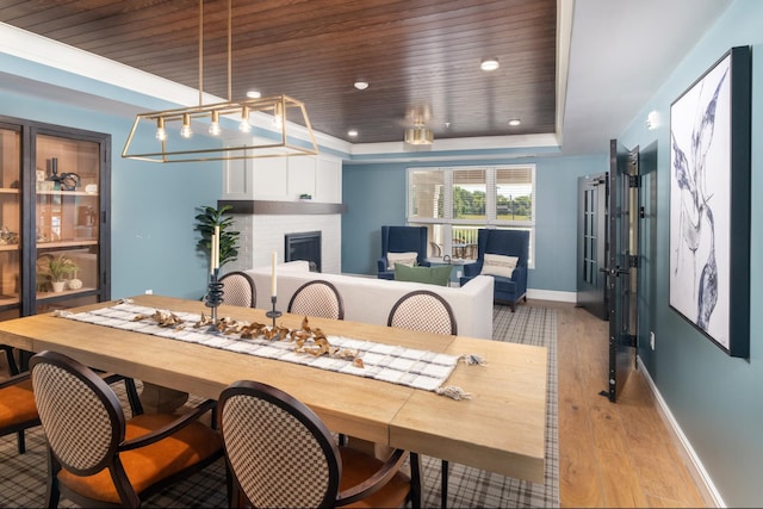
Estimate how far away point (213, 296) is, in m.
2.096
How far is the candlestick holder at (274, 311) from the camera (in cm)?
196.1
